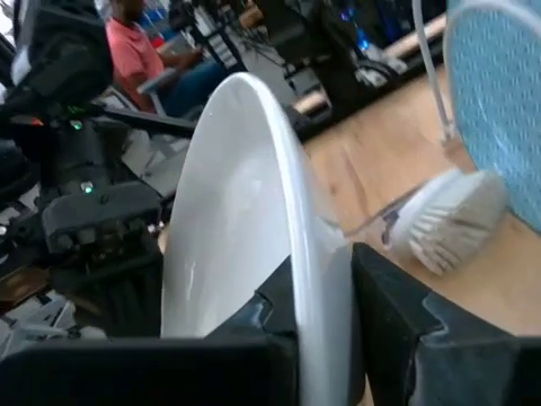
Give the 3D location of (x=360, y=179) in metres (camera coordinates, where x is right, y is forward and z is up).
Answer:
(0.101, 0.408, 0.026)

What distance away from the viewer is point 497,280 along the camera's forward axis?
0.225 meters

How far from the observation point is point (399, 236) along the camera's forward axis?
294 mm

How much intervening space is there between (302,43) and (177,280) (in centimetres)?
37.8

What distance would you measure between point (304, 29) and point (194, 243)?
0.364 m

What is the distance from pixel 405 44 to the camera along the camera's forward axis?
60.9cm

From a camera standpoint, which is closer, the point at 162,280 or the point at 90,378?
the point at 90,378

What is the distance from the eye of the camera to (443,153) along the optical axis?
1.163 feet

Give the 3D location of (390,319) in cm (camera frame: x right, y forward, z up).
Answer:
(2.3, 7.0, -2.3)

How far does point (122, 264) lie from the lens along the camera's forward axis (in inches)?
8.67

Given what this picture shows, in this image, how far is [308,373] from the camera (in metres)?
0.060

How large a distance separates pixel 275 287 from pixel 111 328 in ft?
0.583

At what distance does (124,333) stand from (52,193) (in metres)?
0.101

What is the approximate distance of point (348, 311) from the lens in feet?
0.266

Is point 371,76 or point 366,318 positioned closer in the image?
point 366,318

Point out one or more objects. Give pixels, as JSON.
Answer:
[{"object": "person", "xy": [141, 51]}]

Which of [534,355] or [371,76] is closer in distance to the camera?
[534,355]

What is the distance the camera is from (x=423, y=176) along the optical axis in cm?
34.8
